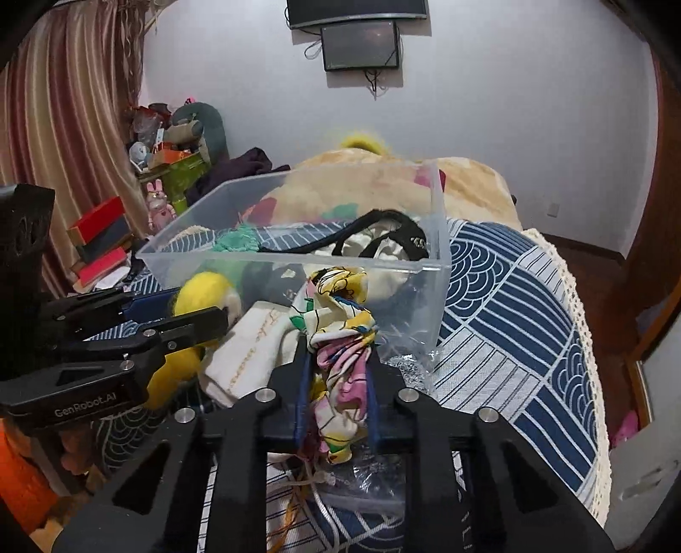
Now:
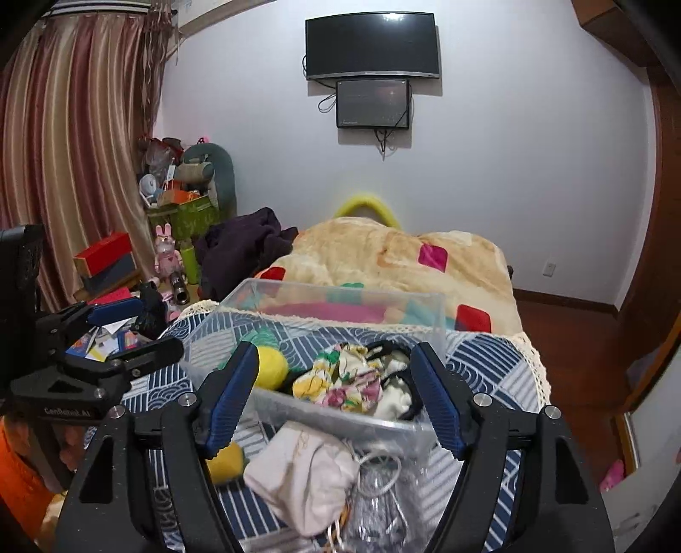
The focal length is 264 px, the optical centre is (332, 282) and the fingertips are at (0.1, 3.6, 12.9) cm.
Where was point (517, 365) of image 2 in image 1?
[532, 248]
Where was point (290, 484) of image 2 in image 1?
[249, 371]
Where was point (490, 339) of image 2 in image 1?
[499, 226]
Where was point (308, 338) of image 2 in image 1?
[292, 235]
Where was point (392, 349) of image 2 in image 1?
[380, 218]
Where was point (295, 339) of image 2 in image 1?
[277, 237]
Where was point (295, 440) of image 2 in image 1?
[263, 319]
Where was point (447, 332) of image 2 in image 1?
[448, 217]
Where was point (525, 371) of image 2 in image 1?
[542, 256]
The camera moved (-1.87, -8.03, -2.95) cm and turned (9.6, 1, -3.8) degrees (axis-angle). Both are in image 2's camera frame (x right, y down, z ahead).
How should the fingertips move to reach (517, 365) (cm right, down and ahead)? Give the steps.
In image 1: (532, 248)
Lens distortion: too large to triangulate
Depth ≈ 23.4 cm
Right of the camera ≈ 20.9 cm
Down from the camera ≈ 9.3 cm
From the fingertips = (right, down, depth) - fingertips = (20.9, 9.3, 23.4) - (0.1, 3.6, 12.9) = (20.8, 5.7, 10.5) cm
Would the fingertips close on that exact spot? no
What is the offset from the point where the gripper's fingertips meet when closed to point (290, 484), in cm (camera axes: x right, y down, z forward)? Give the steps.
In image 1: (249, 371)
Lens distortion: too large to triangulate
Depth ≈ 13.8 cm
Right of the camera ≈ -2.9 cm
Down from the camera ≈ 13.7 cm
From the fingertips = (right, down, depth) - fingertips = (-2.9, 13.7, 13.8) - (0.1, 3.6, 12.9) = (-3.0, 10.1, 0.9) cm
Would the fingertips close on that exact spot? no
